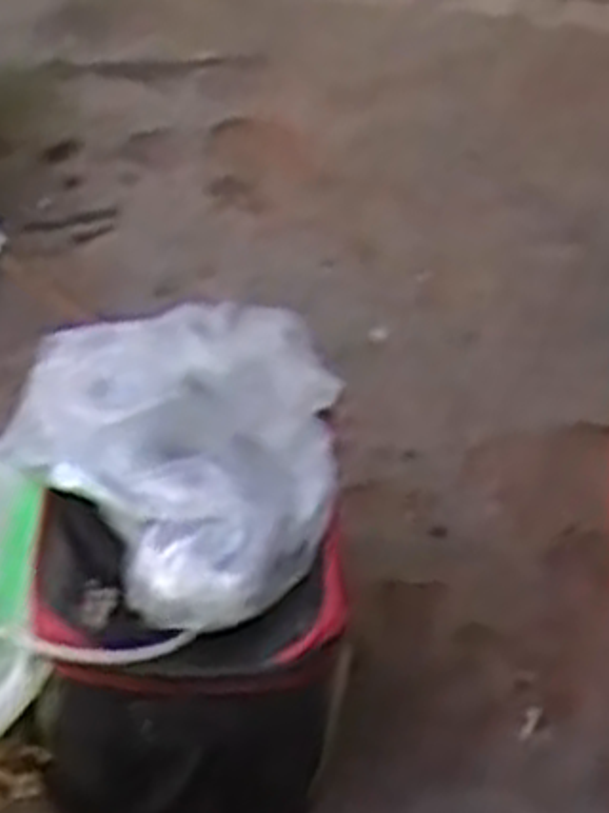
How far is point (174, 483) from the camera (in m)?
0.875
